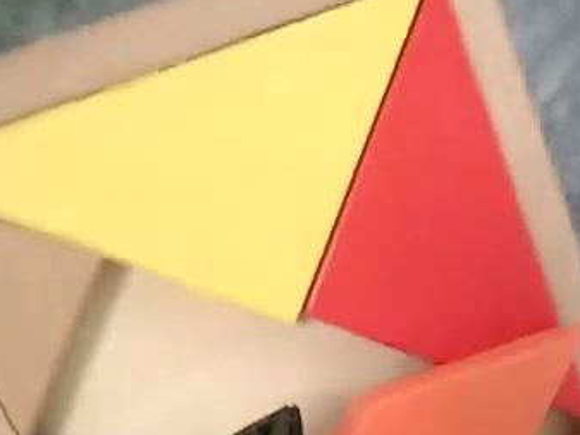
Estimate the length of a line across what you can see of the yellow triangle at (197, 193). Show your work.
True span ≈ 4.1 cm
Opposite edges: (155, 75), (236, 303)
Apparent span = √((236 - 155)² + (303 - 75)²) = 242 px
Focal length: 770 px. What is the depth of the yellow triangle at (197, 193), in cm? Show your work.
Depth = focal length × true span / apparent span = 770 × 4.1 / 242 = 13.0 cm
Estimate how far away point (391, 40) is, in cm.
14.3
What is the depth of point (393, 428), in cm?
13.5
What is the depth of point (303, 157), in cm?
14.0
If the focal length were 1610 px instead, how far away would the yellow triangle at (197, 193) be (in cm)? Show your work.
Depth = focal length × true span / apparent span = 1610 × 4.1 / 242 = 27.3 cm
